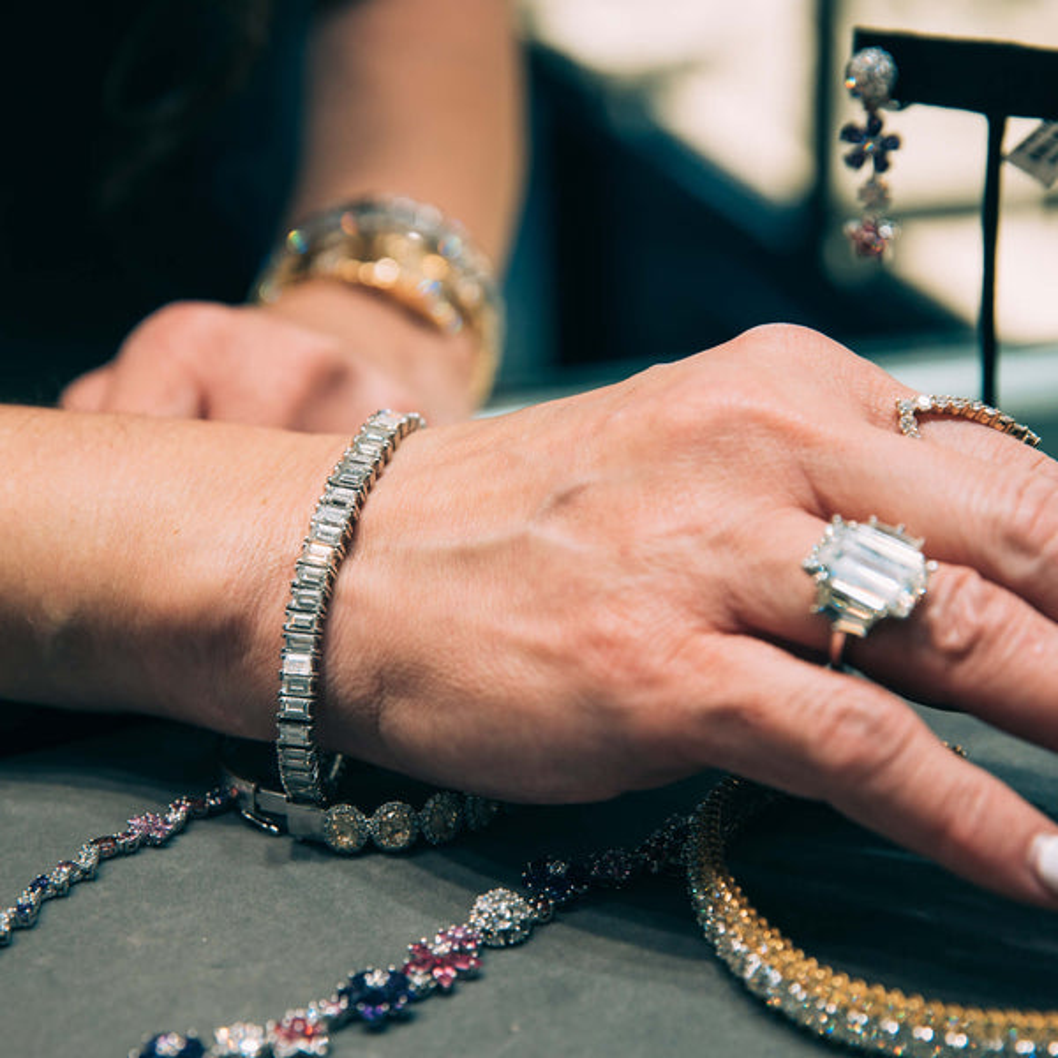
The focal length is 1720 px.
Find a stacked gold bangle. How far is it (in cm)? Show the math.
Pixel: (399, 268)
Edge pixels: (293, 228), (501, 311)
Apparent size = √((501 - 293)² + (311 - 228)²) = 224 px
Physical size ≈ 6.0 cm
Distance = focal length · physical size / apparent size = 1720 · 6.0 / 224 = 46.1 cm
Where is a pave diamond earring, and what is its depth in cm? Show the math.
Pixel: (871, 150)
Edge pixels: (870, 48), (871, 256)
Apparent size = √((871 - 870)² + (256 - 48)²) = 208 px
Physical size ≈ 3.8 cm
Distance = focal length · physical size / apparent size = 1720 · 3.8 / 208 = 31.4 cm
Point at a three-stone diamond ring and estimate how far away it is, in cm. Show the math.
Pixel: (864, 577)
Edge pixels: (829, 658), (901, 526)
Apparent size = √((901 - 829)² + (658 - 526)²) = 150 px
Physical size ≈ 2.3 cm
Distance = focal length · physical size / apparent size = 1720 · 2.3 / 150 = 26.4 cm
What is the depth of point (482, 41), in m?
0.53
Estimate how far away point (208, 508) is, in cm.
29.8
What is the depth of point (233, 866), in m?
0.29
